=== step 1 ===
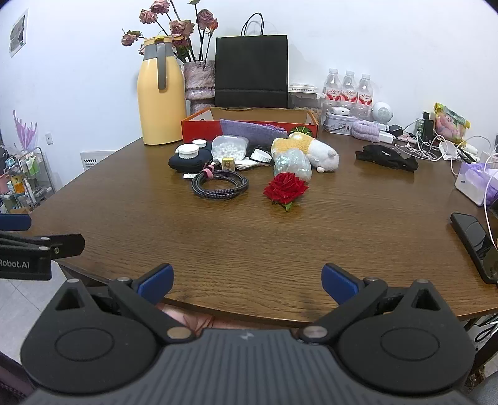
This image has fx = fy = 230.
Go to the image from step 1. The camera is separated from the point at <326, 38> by 637 mm.
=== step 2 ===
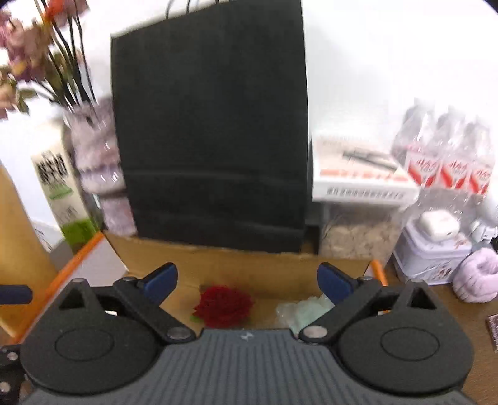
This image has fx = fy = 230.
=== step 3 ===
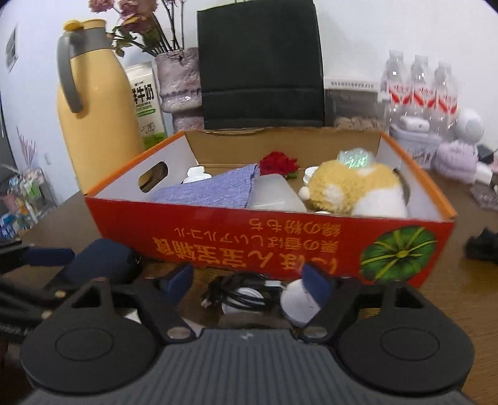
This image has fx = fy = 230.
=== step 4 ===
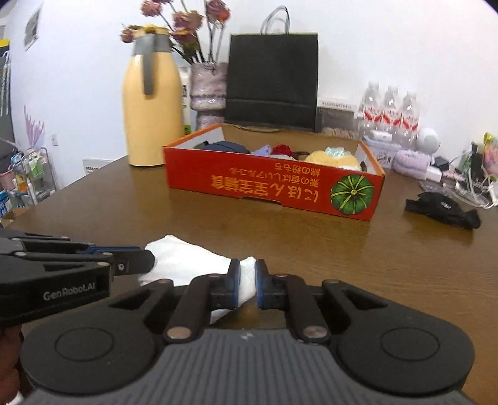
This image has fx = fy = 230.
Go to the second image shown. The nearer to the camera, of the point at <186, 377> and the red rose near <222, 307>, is the point at <186, 377>.
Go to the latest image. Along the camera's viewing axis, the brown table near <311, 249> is 246 mm out.
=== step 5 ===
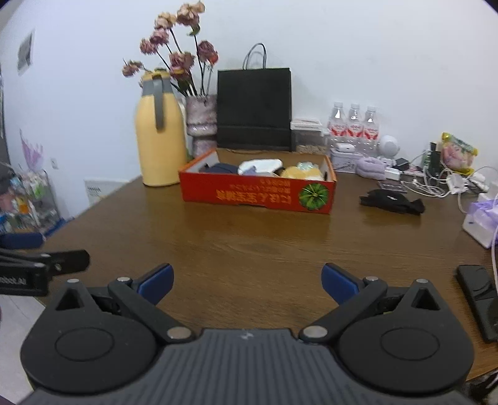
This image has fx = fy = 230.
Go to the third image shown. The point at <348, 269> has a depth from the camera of 155 mm.
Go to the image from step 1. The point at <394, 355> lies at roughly 40 mm from the camera.
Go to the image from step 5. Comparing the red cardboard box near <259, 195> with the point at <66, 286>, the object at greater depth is the red cardboard box near <259, 195>.
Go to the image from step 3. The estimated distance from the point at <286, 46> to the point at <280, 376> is 448 mm.
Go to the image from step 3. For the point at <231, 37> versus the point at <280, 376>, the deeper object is the point at <231, 37>.
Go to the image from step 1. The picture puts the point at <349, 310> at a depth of 65 mm.
